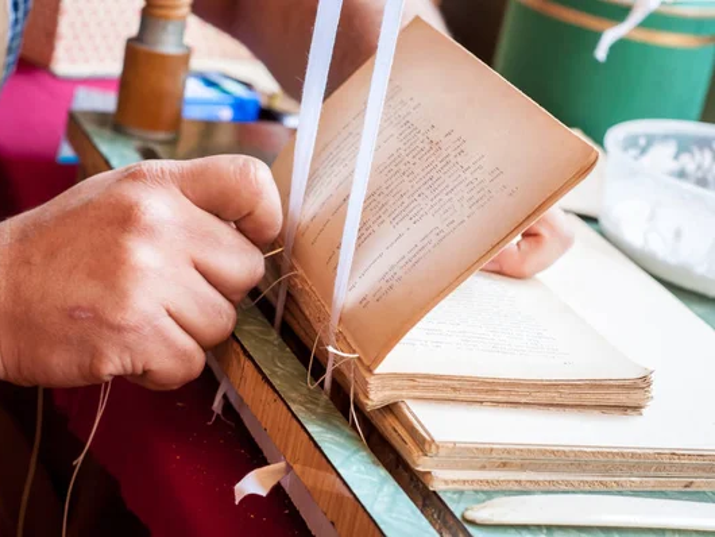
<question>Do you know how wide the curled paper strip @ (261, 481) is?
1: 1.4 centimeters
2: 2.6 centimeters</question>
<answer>1: 1.4 centimeters</answer>
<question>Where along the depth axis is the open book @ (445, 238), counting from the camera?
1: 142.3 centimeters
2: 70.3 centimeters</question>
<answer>2: 70.3 centimeters</answer>
